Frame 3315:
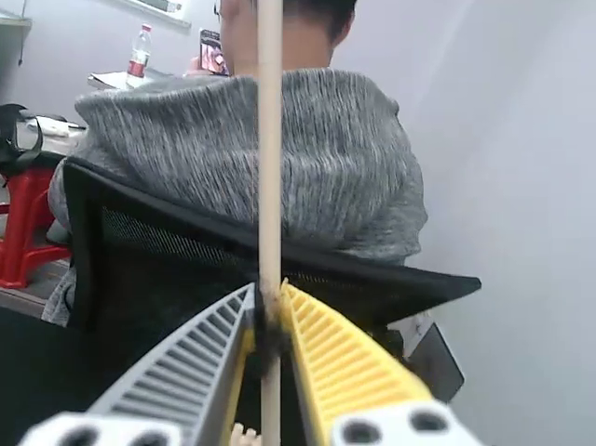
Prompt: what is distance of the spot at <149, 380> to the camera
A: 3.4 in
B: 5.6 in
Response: A

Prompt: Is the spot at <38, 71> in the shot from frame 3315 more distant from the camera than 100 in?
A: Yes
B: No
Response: B

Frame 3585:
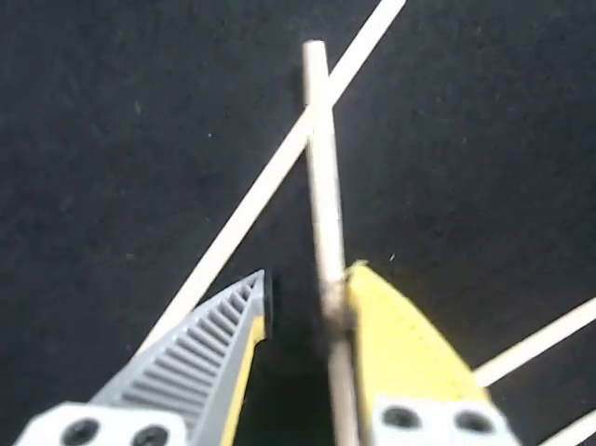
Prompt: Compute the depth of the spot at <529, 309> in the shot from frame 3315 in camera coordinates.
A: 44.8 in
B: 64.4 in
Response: A

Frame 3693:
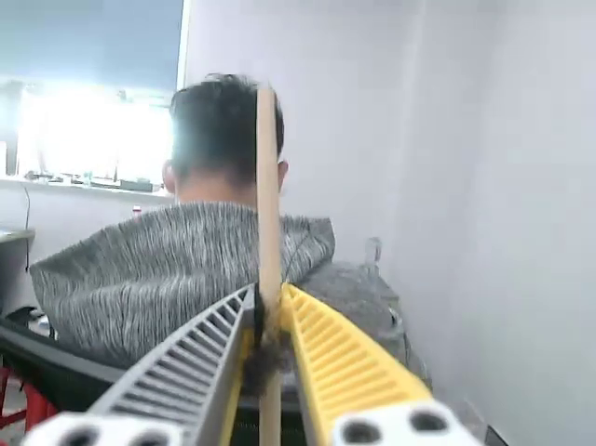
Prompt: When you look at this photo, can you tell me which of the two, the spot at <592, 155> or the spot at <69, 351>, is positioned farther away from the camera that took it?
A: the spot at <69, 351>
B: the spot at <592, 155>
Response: B

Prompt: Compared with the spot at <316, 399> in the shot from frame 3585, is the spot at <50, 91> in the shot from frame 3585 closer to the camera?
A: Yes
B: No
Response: A

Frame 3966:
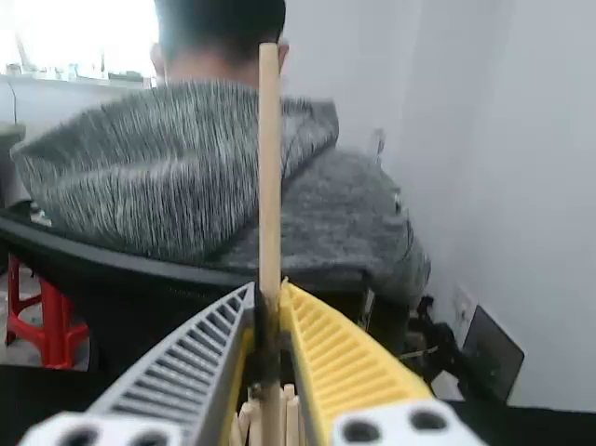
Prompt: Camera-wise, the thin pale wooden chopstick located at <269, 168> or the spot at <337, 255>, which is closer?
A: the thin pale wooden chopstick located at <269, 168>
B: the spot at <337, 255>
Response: A

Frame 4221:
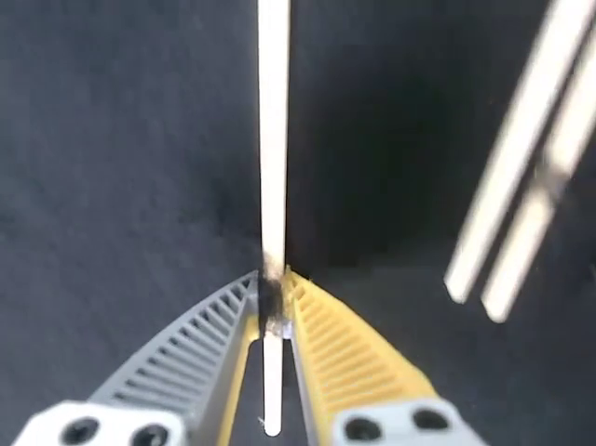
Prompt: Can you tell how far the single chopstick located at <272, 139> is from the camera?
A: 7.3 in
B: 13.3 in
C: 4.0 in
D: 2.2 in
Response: C

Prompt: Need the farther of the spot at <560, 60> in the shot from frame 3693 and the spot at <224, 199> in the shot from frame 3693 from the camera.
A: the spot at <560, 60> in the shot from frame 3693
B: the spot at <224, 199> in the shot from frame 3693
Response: A

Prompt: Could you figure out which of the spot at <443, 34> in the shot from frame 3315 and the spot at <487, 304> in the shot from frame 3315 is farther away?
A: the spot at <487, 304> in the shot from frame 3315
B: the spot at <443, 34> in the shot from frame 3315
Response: B

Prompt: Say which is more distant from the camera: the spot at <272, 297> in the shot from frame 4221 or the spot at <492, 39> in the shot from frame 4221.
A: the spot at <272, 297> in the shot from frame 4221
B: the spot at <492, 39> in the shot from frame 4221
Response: A

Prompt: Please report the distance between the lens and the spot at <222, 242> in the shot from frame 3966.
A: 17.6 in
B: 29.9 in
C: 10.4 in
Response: A

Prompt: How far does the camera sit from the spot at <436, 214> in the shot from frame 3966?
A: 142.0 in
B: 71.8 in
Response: B

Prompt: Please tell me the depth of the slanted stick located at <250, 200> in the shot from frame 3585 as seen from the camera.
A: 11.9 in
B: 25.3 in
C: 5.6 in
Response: C

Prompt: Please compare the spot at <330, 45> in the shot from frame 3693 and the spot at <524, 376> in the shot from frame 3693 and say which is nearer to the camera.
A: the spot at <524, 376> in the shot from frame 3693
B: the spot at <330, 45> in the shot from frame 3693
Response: A

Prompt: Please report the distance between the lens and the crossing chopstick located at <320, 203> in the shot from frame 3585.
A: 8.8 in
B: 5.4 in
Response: B

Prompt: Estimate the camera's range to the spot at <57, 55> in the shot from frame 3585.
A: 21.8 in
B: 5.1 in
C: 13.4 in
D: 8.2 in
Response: B

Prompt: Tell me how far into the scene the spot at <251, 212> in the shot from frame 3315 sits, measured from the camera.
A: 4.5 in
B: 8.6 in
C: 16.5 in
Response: C

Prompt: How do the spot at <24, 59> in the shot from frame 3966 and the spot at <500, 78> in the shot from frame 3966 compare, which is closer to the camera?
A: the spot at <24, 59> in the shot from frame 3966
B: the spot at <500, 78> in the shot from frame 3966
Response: B

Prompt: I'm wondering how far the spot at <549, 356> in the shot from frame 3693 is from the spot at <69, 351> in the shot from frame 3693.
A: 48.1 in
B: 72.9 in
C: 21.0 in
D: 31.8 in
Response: A

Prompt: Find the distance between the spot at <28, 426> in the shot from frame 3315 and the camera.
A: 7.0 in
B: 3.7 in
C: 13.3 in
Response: C

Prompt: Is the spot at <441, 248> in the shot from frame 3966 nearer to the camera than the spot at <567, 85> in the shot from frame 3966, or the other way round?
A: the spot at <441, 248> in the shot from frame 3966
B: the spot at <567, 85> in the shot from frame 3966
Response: B

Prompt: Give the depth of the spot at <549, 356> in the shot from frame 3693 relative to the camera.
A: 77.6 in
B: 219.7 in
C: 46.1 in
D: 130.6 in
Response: C

